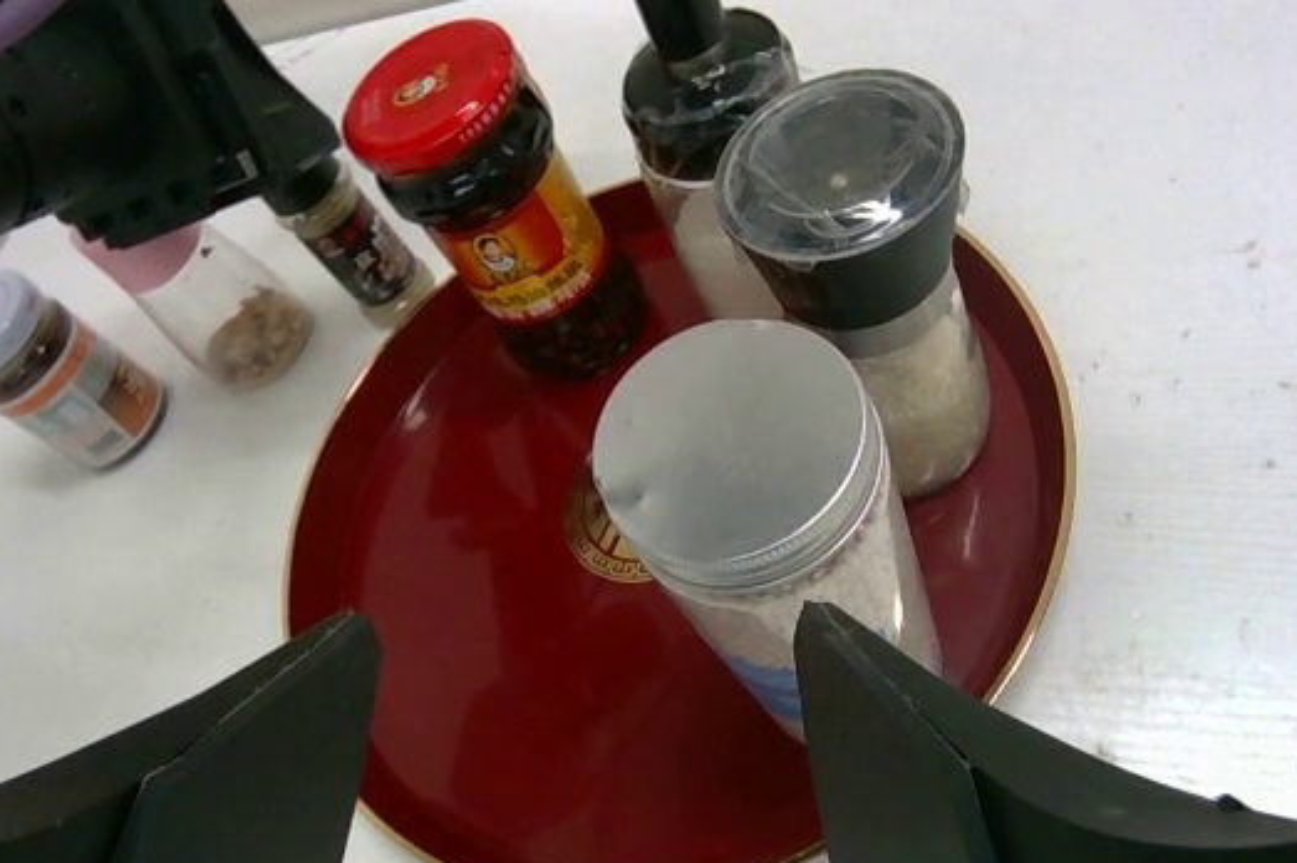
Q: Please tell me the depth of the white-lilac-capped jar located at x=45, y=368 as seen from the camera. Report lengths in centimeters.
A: About 46.6 cm.
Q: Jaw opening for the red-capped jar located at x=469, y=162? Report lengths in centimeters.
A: About 5.6 cm.
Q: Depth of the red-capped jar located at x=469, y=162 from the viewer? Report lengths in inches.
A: About 12.6 in.
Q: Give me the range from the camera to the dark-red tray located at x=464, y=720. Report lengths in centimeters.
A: About 36.1 cm.
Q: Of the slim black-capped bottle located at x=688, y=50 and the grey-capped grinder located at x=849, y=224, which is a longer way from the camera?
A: The slim black-capped bottle.
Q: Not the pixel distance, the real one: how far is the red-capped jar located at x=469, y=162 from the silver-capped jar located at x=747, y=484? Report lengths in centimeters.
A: About 18.5 cm.
